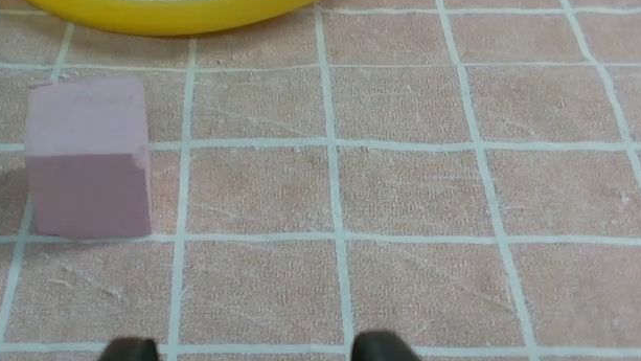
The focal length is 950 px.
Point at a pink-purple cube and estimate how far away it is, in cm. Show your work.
Pixel: (89, 162)
Edges: (83, 81), (92, 238)
Apparent size = sqrt((92 - 83)**2 + (238 - 81)**2) = 157 px
True size ~ 4.8 cm
Depth = focal length * true size / apparent size = 950 * 4.8 / 157 = 29.0 cm
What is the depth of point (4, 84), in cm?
34.7
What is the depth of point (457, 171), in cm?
30.8
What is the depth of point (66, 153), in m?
0.267
